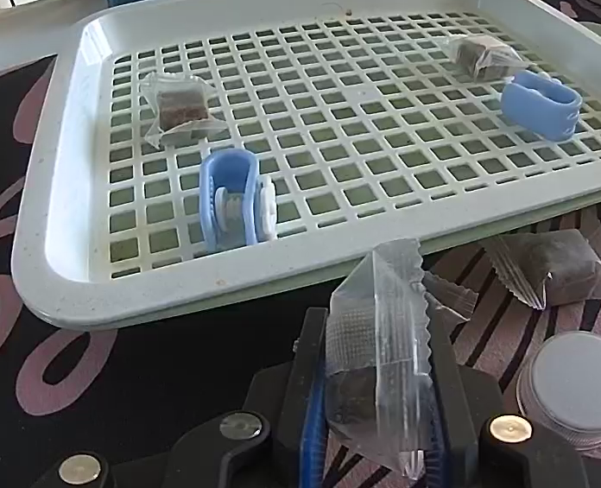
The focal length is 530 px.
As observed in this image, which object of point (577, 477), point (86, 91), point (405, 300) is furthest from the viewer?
point (86, 91)

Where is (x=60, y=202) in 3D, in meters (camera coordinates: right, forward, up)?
(-0.090, 0.183, 0.013)

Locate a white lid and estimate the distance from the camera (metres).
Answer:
(578, 387), 0.143 metres

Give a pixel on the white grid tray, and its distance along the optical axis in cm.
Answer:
(65, 266), 16.5 cm

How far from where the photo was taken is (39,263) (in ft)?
0.510

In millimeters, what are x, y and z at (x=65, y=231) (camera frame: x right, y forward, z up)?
(-86, 179, 3)

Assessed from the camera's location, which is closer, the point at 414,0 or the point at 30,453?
the point at 30,453

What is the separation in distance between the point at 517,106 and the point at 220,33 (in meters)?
0.199

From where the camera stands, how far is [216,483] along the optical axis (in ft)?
0.235

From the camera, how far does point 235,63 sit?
0.977ft

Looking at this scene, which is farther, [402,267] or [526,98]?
[526,98]

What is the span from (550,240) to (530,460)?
0.408ft

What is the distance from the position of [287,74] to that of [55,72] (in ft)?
0.425

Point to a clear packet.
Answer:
[380, 387]

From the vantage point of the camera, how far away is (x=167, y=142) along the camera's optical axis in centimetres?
23.1

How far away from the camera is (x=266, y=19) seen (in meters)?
0.335

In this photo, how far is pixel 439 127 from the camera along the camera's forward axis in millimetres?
245

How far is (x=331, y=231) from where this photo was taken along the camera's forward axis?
0.159m

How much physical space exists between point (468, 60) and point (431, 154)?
0.085m

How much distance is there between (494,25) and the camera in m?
0.342
